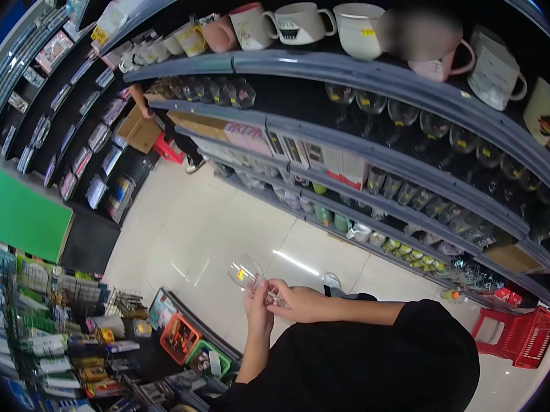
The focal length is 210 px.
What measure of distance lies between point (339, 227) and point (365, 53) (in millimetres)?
1095

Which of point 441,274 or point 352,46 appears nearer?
point 352,46

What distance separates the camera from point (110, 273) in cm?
189.4

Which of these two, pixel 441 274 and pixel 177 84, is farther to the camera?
pixel 441 274

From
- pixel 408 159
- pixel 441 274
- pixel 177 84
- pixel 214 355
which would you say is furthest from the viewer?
pixel 214 355

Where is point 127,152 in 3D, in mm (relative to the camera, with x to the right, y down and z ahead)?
(-1729, -608, 1995)

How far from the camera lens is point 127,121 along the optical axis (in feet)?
5.185

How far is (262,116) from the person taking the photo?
24.26 inches

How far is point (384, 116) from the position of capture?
1.522ft

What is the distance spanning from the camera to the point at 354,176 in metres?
0.679

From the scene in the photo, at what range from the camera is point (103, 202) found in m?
1.867

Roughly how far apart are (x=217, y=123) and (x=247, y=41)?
588 millimetres

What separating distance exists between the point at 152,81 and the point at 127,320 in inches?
59.13

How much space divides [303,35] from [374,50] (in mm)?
130

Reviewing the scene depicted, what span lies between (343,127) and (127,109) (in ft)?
7.331

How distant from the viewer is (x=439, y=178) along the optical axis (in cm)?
39.4

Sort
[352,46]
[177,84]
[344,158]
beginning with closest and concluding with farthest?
1. [352,46]
2. [344,158]
3. [177,84]

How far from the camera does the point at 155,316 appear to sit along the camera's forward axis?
1370 millimetres

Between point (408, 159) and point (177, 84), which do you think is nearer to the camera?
point (408, 159)

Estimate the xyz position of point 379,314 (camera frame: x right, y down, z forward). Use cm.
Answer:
(20.5, 21.7, 34.2)

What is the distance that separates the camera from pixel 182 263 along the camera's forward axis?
1.918m

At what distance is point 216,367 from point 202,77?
1.660 metres

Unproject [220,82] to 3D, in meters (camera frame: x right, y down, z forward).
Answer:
(-0.193, -0.439, 0.644)
